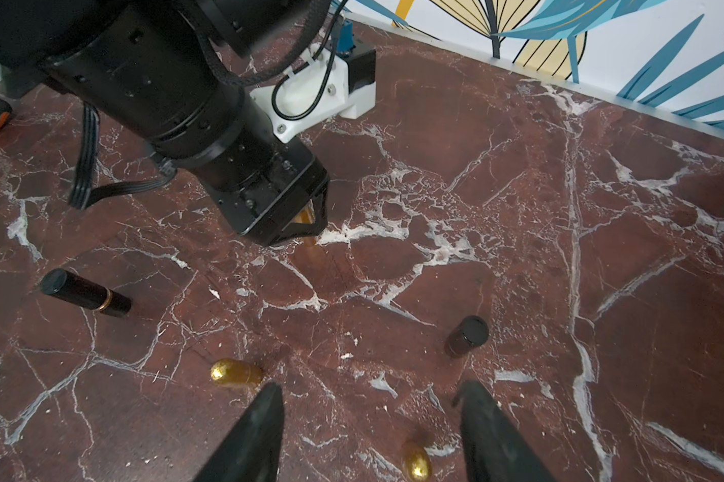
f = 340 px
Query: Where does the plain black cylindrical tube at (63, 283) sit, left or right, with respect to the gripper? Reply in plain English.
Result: Aligning the TCP with the plain black cylindrical tube at (63, 283) requires a shift to the left.
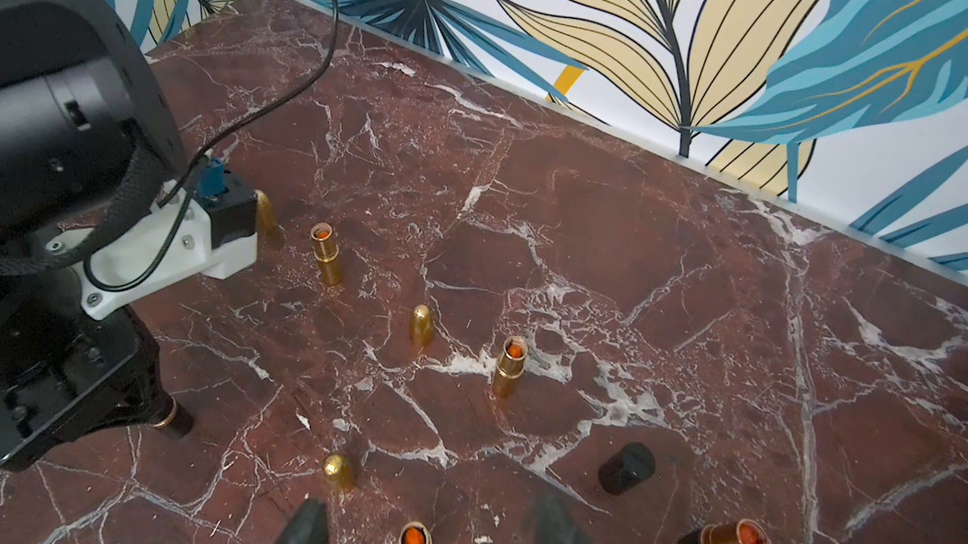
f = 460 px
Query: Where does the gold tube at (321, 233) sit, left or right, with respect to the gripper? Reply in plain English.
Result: Aligning the TCP with the gold tube at (321, 233) requires a shift to the left.
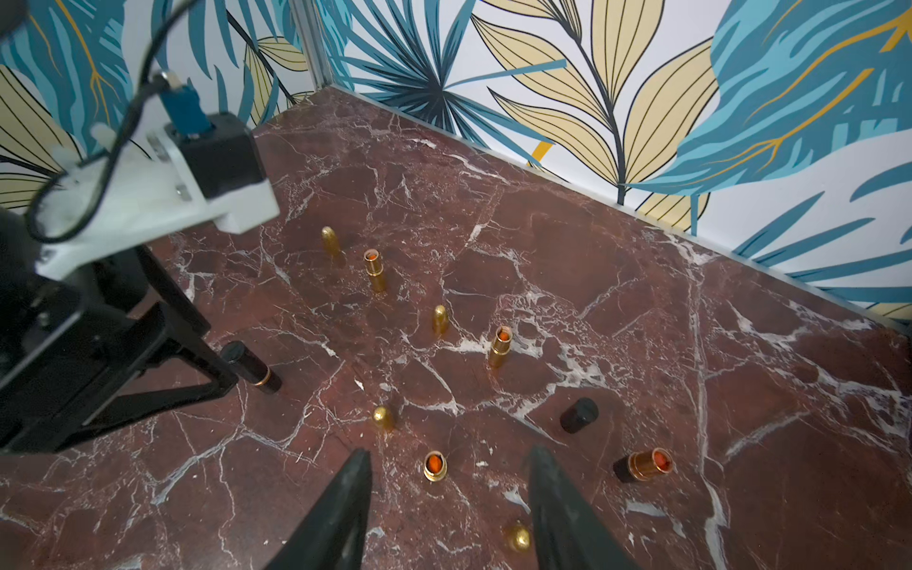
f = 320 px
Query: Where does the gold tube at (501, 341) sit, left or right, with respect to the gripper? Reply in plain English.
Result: Aligning the TCP with the gold tube at (501, 341) requires a shift to the right.
